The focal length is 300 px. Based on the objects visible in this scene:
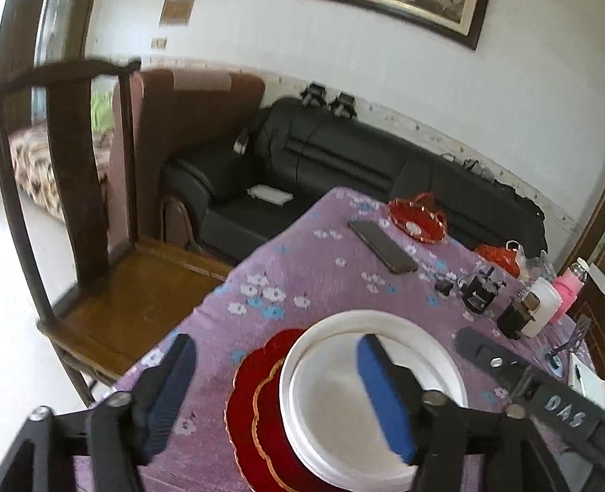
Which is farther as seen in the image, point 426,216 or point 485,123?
point 485,123

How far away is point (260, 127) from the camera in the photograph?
158.9cm

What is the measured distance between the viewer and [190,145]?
1319mm

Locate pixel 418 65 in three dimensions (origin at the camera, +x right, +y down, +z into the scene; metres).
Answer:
(0.697, -1.051, 1.409)

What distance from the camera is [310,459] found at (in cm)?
14.7

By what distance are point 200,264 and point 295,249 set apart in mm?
431

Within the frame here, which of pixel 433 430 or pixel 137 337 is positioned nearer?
pixel 433 430

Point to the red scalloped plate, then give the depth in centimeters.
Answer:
(259, 428), 19.8 centimeters

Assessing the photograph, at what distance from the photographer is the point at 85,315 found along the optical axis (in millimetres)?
521

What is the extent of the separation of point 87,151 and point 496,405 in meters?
0.875

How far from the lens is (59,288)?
1047 millimetres

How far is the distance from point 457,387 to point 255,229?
1.050 m

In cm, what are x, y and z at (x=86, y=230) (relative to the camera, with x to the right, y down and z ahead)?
(-48.0, -4.2, 53.8)

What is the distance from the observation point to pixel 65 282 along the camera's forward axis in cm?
108.1

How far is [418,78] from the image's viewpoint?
56.89 inches

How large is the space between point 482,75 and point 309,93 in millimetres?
1056

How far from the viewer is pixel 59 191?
45.3 cm

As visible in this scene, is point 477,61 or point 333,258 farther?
point 477,61
